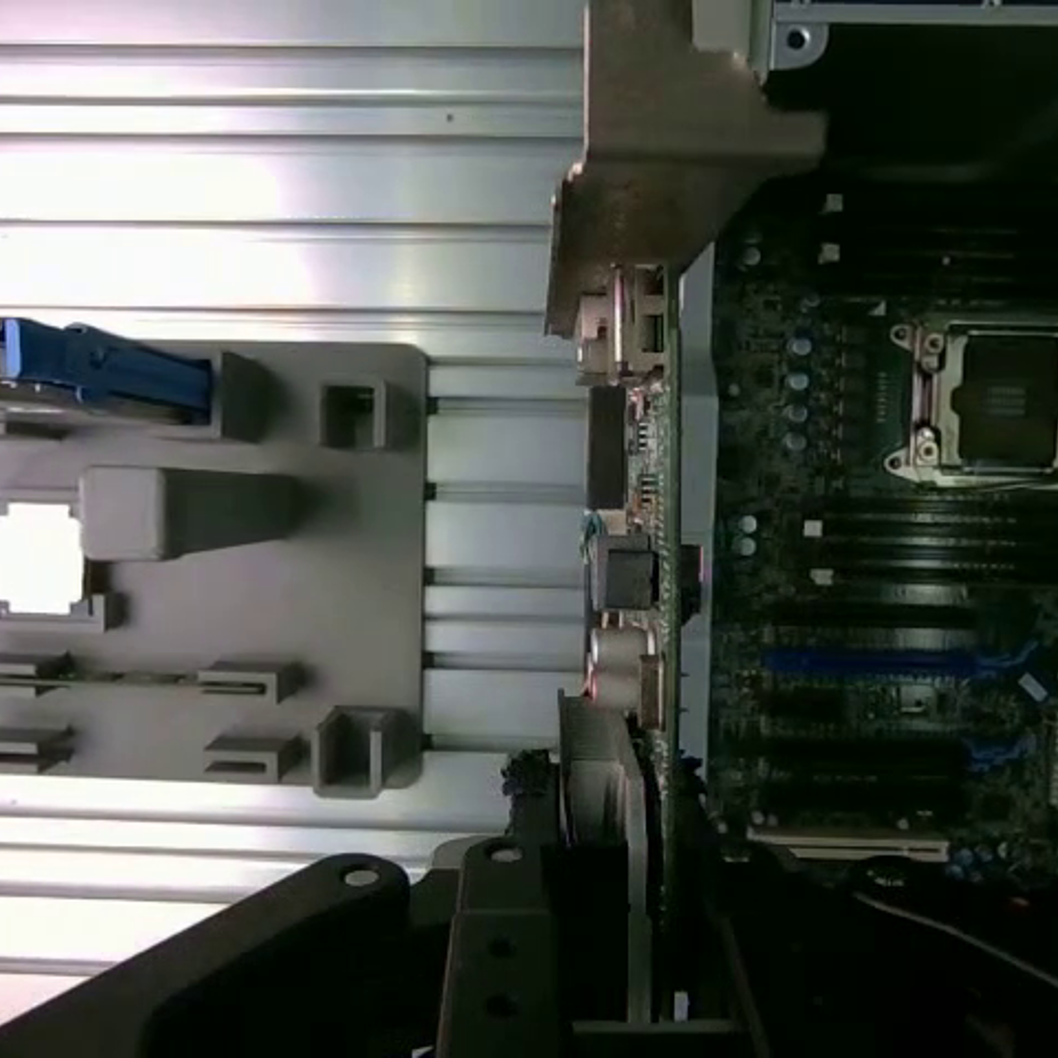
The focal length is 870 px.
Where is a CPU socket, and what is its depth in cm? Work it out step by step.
Location: (1006, 386)
Edges: (1004, 485), (1008, 315)
Span in the image = √((1008 - 1004)² + (485 - 315)²) = 170 px
True span ≈ 7.3 cm
Depth = focal length · true span / span in the image = 870 · 7.3 / 170 = 37.4 cm
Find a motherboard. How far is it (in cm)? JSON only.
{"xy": [990, 501], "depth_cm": 37.7}
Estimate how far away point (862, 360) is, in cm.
37.0
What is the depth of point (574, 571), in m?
0.40
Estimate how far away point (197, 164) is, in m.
0.40
